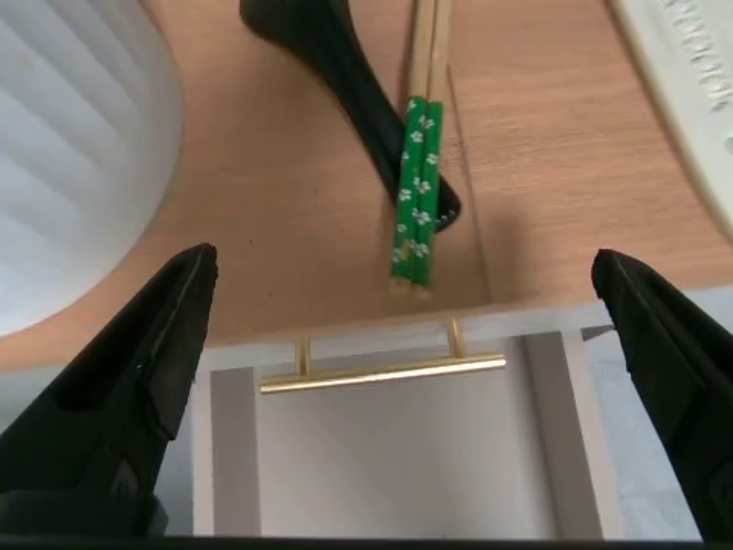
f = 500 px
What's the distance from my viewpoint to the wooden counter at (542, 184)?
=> 21.0 centimetres.
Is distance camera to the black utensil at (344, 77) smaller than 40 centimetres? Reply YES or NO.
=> YES.
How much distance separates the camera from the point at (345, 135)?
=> 22.2 centimetres.
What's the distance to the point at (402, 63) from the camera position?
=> 21.8 centimetres.
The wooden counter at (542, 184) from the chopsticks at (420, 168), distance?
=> 5.6 centimetres.
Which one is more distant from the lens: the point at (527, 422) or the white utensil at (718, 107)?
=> The point at (527, 422).
